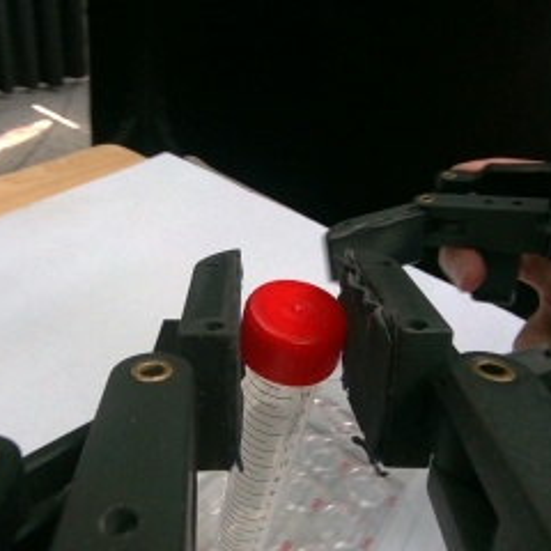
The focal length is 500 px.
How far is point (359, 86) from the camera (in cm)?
101.6
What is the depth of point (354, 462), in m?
0.30
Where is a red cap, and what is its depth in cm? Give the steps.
Position in the image: (295, 322)
Edge pixels: (293, 281), (293, 384)
Size in pixels = 384 - 281 = 103 px
Physical size: about 1.9 cm
Distance = focal length * physical size / size in pixels = 500 * 1.9 / 103 = 9.2 cm
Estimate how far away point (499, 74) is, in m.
0.83
